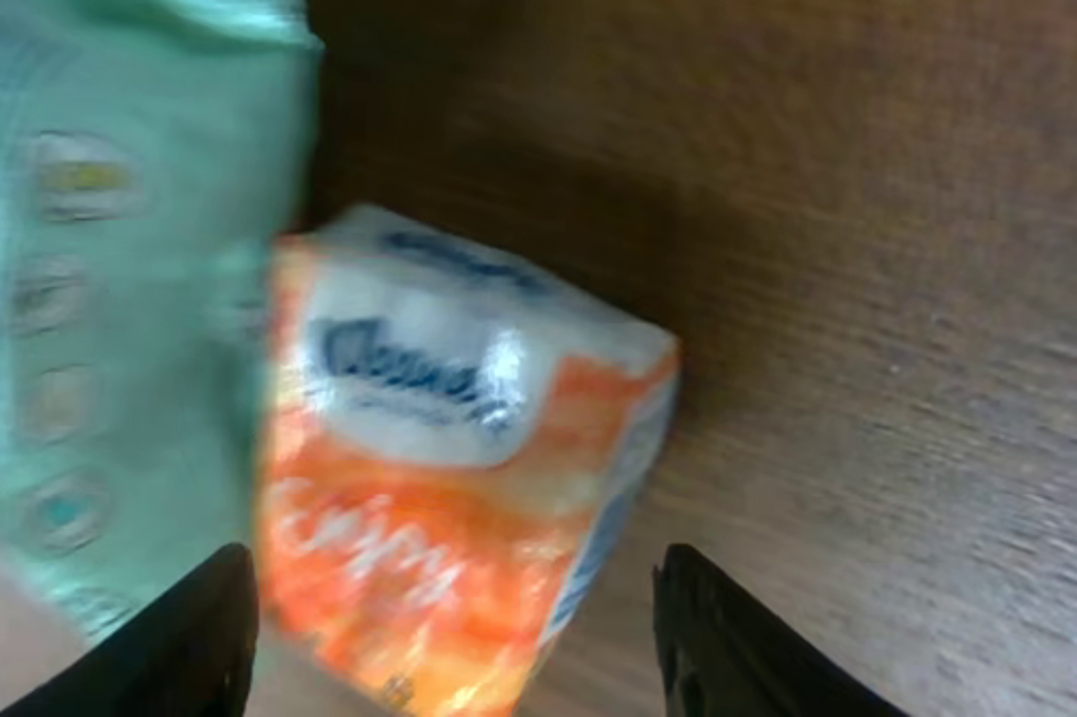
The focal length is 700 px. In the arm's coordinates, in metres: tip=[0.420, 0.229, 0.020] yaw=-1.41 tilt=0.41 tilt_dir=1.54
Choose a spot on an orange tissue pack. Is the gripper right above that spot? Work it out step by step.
Orange tissue pack: pixel (457, 450)
Where the gripper would land: (448, 577)
Offset right in the image ≈ 0.001 m
Offset up in the image ≈ 0.019 m
Image right, in the arm's axes = (cos(yaw), sin(yaw)) = (cos(-1.41), sin(-1.41)) = (0.160, -0.987)
Image up, in the arm's axes = (-sin(yaw), cos(yaw)) = (0.987, 0.160)
Move = offset right * image right + offset up * image up = 0.001 * (0.160, -0.987) + 0.019 * (0.987, 0.160) = (0.019, 0.002) m
New position = tip + move = (0.420, 0.229) + (0.019, 0.002) = (0.439, 0.231) m
Length of the move = sqrt(0.019^2 + 0.002^2) = 0.019 m
Lined up (within 0.02 m)? 0.019 < 0.02, so yes
